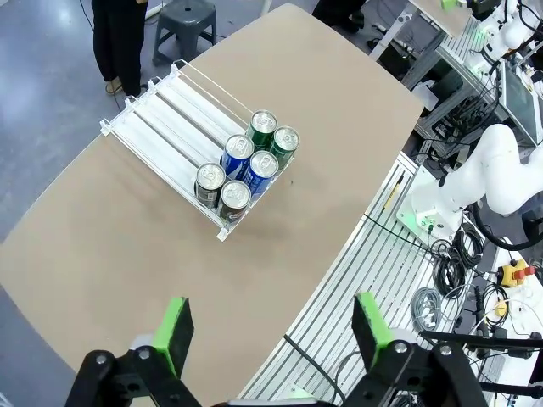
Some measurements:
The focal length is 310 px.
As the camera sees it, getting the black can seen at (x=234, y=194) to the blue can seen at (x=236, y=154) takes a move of 2 mm to the right, 70 mm up and 4 mm forward.
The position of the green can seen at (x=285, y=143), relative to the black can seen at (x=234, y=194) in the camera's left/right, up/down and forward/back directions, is 89 mm to the right, 96 mm up and 36 mm forward.
